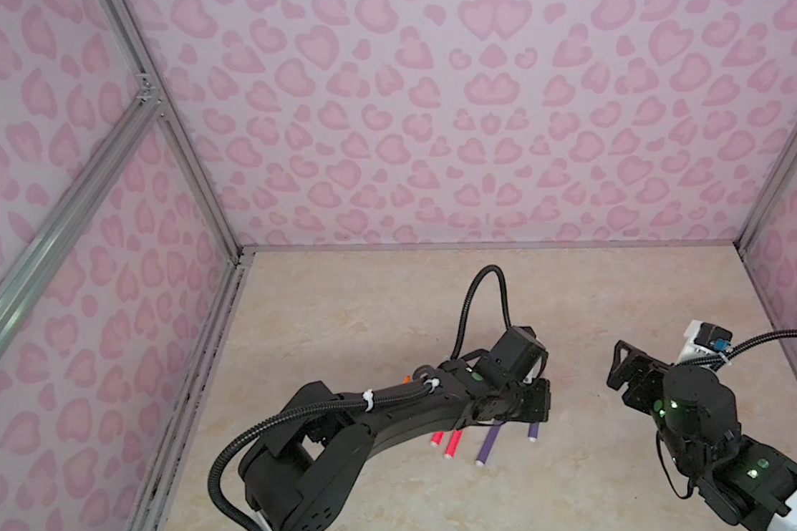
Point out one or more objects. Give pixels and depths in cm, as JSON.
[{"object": "aluminium frame strut", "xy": [146, 101], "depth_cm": 91.5}]
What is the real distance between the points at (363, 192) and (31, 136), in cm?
56.9
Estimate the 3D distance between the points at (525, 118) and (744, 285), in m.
0.602
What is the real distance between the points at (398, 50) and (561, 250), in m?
0.557
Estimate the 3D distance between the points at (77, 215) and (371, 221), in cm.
57.8
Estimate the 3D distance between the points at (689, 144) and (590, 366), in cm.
48.4
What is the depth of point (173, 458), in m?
0.940
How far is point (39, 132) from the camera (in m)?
0.723
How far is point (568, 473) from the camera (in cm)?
89.8
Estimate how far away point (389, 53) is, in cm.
93.0
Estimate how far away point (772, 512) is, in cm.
51.6
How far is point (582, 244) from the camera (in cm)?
125.7
